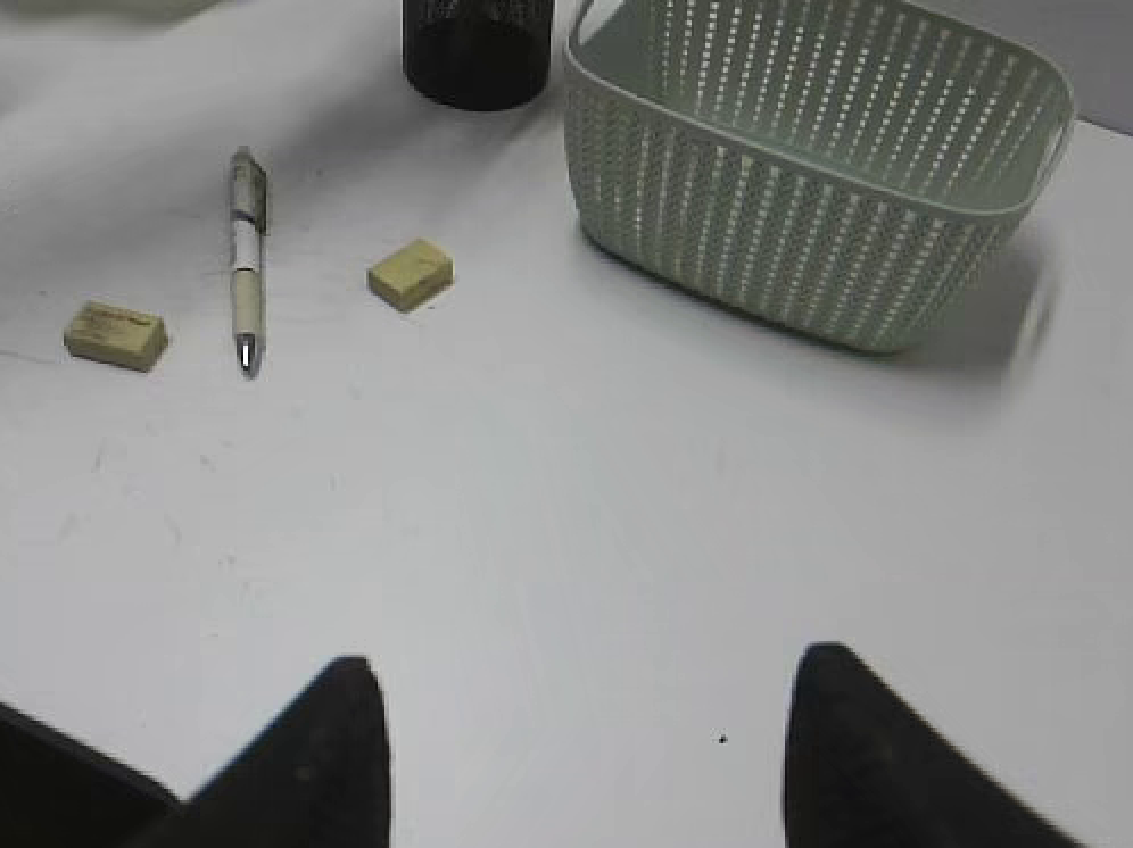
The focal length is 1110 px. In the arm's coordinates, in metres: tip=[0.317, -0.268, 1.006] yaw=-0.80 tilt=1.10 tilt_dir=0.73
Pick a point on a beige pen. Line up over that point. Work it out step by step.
Beige pen: at (249, 262)
Going straight down, the gripper lands: below the image
Offset right in the image ~ -0.124 m
Offset up in the image ~ 0.324 m
Image right, in the arm's axes = (cos(yaw), sin(yaw)) = (cos(-0.80), sin(-0.80)) = (0.697, -0.717)
Image up, in the arm's axes = (-sin(yaw), cos(yaw)) = (0.717, 0.697)
Move = offset right * image right + offset up * image up = -0.124 * (0.697, -0.717) + 0.324 * (0.717, 0.697) = (0.146, 0.315) m
New position = tip + move = (0.317, -0.268) + (0.146, 0.315) = (0.463, 0.047) m
Distance to move = sqrt(0.146**2 + 0.315**2) = 0.347 m
Lined up before moving (within 0.02 m)? 0.347 >= 0.02, so no
